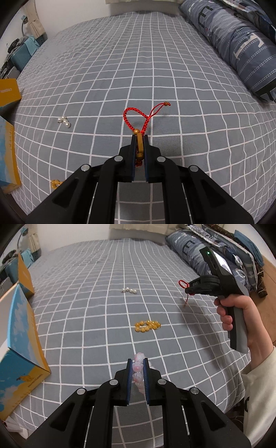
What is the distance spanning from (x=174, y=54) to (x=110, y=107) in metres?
0.276

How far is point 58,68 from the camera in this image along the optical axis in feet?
1.061

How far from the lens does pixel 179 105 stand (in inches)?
7.79

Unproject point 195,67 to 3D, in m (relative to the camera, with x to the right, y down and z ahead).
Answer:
(0.163, -0.135, 0.272)

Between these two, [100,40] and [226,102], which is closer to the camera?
[226,102]

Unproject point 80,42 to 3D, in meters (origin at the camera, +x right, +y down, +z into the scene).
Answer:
(-0.355, -0.407, 0.447)

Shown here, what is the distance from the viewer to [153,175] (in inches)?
2.55

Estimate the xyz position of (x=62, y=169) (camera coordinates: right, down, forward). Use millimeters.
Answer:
(-146, 106, 134)

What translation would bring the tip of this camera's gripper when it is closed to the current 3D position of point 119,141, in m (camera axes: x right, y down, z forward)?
(-0.037, 0.012, 0.036)

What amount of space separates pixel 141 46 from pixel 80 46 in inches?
13.07

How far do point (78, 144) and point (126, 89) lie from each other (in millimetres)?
150

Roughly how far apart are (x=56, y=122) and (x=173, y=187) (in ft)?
0.842

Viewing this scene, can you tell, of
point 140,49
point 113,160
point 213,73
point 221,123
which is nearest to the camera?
point 113,160

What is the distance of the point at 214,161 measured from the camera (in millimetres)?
134

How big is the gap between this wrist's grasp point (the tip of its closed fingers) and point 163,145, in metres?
0.048

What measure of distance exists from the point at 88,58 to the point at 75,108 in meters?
0.243

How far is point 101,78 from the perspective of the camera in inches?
10.02

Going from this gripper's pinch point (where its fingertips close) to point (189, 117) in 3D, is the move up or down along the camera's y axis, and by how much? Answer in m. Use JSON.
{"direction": "up", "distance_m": 0.027}

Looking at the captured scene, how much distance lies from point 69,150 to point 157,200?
0.564 feet

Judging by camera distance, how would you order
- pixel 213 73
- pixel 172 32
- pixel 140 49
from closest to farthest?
pixel 213 73
pixel 140 49
pixel 172 32

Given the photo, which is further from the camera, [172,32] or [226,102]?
[172,32]

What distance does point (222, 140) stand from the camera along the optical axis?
148mm

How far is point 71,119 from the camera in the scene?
0.621 ft

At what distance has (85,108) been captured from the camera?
204 mm

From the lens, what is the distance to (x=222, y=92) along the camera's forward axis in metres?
0.210

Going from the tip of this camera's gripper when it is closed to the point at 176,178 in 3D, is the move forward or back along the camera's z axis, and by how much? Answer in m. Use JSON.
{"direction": "back", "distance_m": 0.073}

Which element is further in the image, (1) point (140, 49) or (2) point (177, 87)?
(1) point (140, 49)
